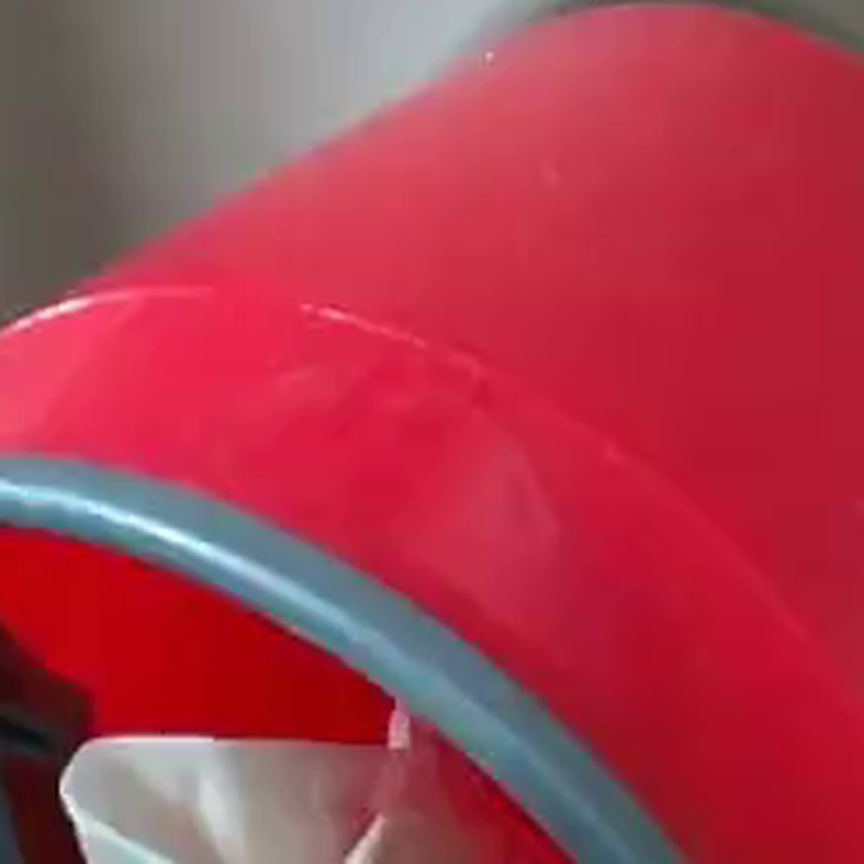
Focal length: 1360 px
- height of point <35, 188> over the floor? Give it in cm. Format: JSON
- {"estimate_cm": 0.0}
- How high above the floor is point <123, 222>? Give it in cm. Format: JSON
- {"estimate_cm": 0.0}
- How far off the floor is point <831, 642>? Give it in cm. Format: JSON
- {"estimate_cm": 17.1}
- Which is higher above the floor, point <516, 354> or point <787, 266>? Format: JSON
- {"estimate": "point <516, 354>"}
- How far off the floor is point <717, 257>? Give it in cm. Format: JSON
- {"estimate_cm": 12.2}
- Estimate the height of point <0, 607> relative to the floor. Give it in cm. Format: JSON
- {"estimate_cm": 19.2}
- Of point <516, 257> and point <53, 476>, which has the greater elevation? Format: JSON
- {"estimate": "point <53, 476>"}
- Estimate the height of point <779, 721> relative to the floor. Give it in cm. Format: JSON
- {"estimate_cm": 18.3}
